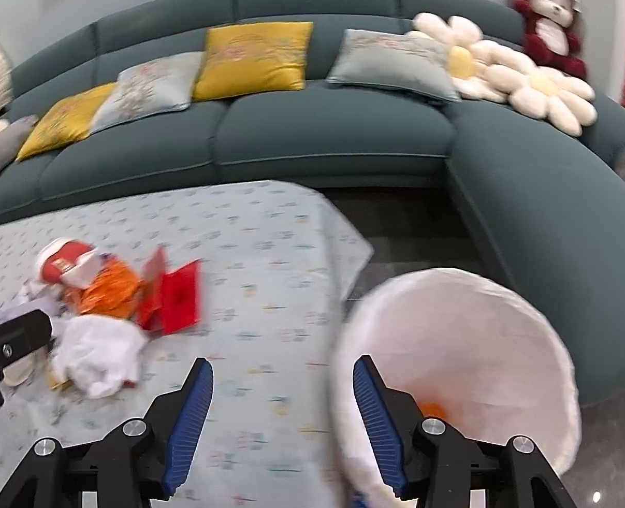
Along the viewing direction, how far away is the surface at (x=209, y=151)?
0.848 metres.

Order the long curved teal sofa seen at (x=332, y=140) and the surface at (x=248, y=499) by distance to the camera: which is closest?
The surface at (x=248, y=499).

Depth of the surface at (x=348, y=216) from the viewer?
1.140 metres.

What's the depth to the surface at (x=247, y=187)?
0.497 metres.

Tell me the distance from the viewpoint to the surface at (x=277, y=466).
0.209 metres.

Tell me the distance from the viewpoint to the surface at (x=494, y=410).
0.326 metres.

